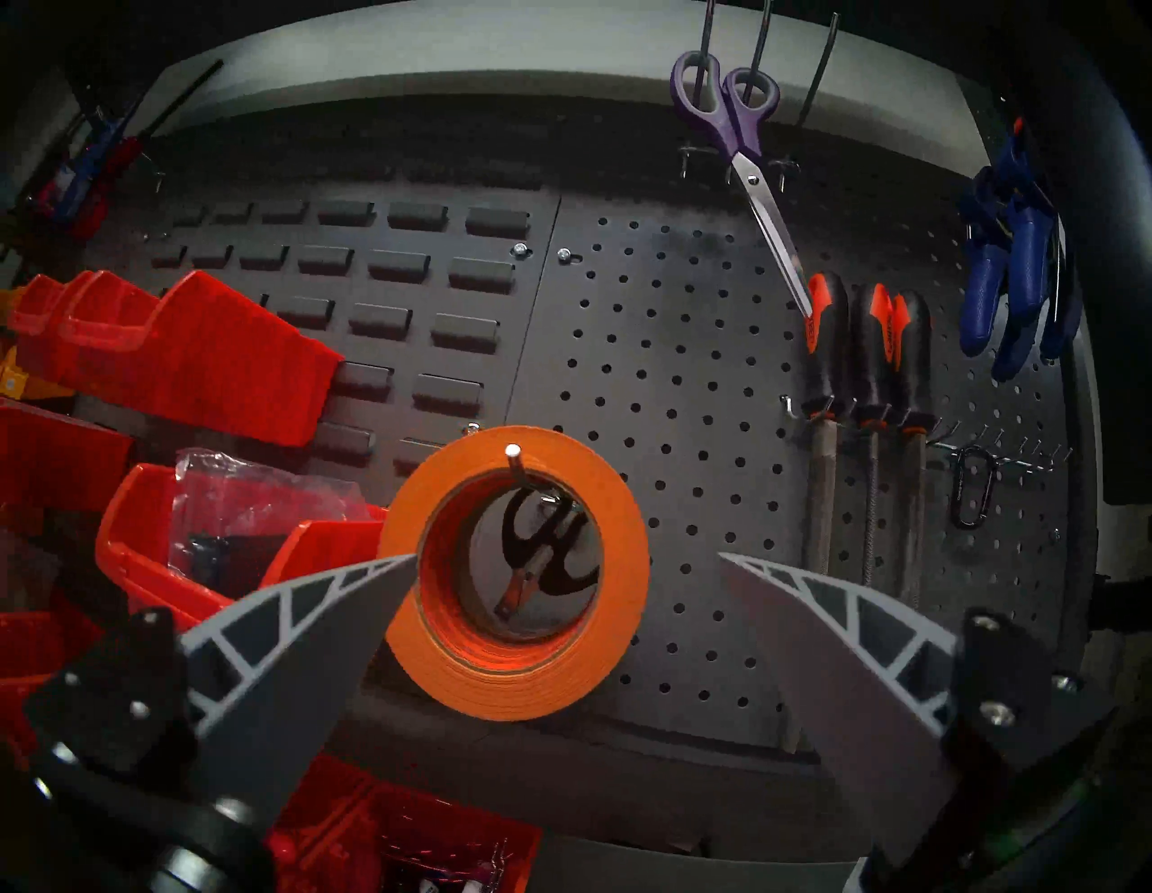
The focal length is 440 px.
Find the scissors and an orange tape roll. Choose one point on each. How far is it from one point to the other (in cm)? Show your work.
Scissors: pixel (730, 122), depth ~ 24.9 cm
Orange tape roll: pixel (486, 677), depth ~ 16.5 cm
Difference across the image ~ 32.3 cm
Depth difference = 24.9 - 16.5 = 8.4 cm
Straight-line distance = sqrt(difference across the image**2 + depth difference**2) = sqrt(32.3**2 + 8.4**2) = 33.4 cm
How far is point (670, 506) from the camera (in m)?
0.290
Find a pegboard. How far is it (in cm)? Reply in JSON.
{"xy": [658, 349], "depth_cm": 31.5}
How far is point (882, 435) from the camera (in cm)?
27.6
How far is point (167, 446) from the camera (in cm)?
33.2
